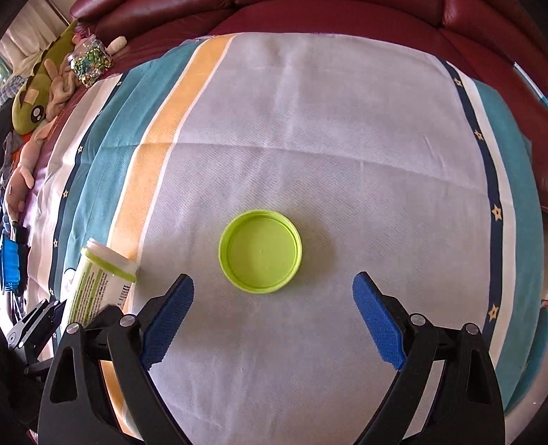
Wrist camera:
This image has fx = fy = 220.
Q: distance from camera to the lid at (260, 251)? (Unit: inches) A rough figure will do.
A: Close to 6 inches.
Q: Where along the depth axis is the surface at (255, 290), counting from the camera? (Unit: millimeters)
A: That's 139 millimeters.
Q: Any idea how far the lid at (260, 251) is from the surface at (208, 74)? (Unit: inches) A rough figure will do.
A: Somewhere around 9 inches.
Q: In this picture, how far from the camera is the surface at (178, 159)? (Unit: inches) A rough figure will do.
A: I'd say 7 inches.
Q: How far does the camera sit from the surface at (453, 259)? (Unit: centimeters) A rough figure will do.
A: 12 centimeters from the camera.
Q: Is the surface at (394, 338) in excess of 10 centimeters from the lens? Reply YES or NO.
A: NO.
